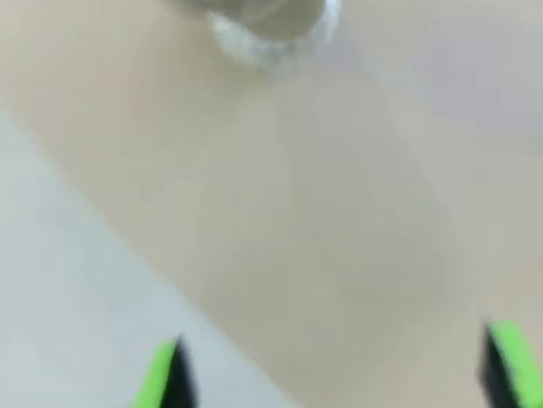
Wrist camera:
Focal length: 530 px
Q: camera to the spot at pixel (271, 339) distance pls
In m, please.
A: 0.377 m from the camera.
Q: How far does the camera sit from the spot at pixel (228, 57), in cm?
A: I'd estimate 36.0 cm.
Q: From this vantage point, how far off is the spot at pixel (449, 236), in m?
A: Approximately 0.346 m.
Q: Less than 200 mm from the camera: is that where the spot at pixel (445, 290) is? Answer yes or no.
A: No.
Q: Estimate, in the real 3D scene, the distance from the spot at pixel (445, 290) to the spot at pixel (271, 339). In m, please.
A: It's about 0.129 m.
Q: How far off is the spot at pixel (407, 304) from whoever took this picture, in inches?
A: It's roughly 14.0 in from the lens.
